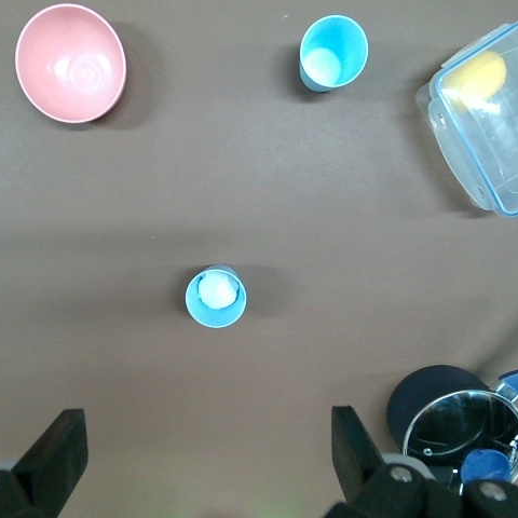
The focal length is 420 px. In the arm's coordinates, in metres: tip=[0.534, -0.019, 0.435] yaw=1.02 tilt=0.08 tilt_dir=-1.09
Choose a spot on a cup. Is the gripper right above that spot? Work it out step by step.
Cup: pixel (215, 318)
Going straight down, the gripper lands at: (239, 245)
Error right in the image: about -0.034 m
Error up in the image: about -0.092 m
Image right, in the arm's axes = (cos(yaw), sin(yaw)) = (cos(1.02), sin(1.02)) = (0.523, 0.852)
Image up, in the arm's axes = (-sin(yaw), cos(yaw)) = (-0.852, 0.523)
Move = error right * image right + error up * image up = -0.034 * (0.523, 0.852) + (-0.092) * (-0.852, 0.523) = (0.061, -0.077) m
Goal = tip + move = (0.534, -0.019) + (0.061, -0.077) = (0.595, -0.096) m
Length of the move = sqrt(0.061^2 + (-0.077)^2) = 0.098 m
Lined up (within 0.02 m)? 0.098 >= 0.02, so no
